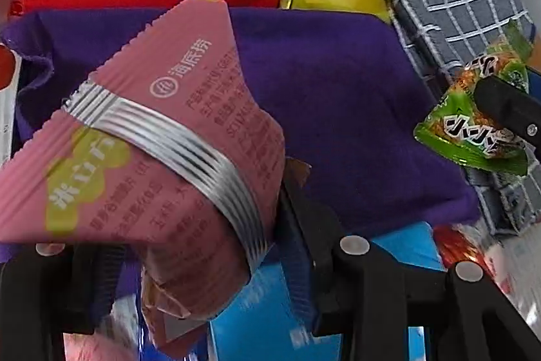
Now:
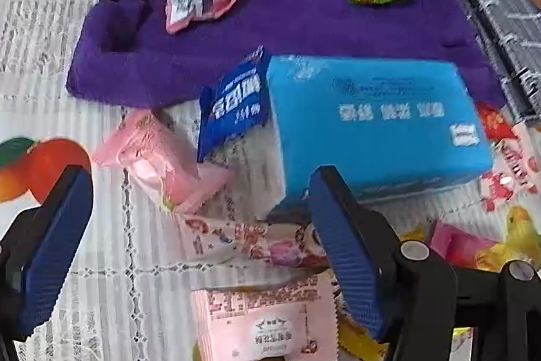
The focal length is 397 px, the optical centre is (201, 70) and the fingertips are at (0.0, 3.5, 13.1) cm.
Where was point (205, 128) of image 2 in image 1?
[146, 327]
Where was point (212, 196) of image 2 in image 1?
out of view
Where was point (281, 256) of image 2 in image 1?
out of view
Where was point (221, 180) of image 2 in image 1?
out of view
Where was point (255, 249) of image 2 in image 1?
out of view
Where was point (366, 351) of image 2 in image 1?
out of view
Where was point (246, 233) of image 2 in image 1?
out of view
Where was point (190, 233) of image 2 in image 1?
out of view
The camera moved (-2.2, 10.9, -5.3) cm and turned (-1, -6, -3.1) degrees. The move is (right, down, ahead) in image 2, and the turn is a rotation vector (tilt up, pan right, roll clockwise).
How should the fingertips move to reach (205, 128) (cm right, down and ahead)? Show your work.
Same point in image 1: (146, 327)
Lens distortion: too large to triangulate
Depth by eye: about 24.1 cm
Right of the camera = (x - centre x) * depth / focal length = (205 - 201) * 24.1 / 397 = 0.2 cm
Down from the camera = (y - centre y) * depth / focal length = (128 - 70) * 24.1 / 397 = 3.5 cm
From the fingertips = (right, down, depth) - fingertips = (0.2, 3.5, 24.1) - (0.0, 3.5, 13.1) = (0.2, 0.0, 11.0) cm
If I closed now, would that point be between the fingertips? no
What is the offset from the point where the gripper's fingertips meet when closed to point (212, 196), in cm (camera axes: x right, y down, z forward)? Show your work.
Same point in image 1: out of view, so can't triangulate
Depth by eye: about 22.4 cm
Right of the camera: about 0.7 cm
Down from the camera: about 7.3 cm
From the fingertips = (right, down, depth) - fingertips = (0.7, 7.3, 22.4) - (0.0, 3.5, 13.1) = (0.7, 3.8, 9.3) cm
If I closed now, would that point be between the fingertips? no
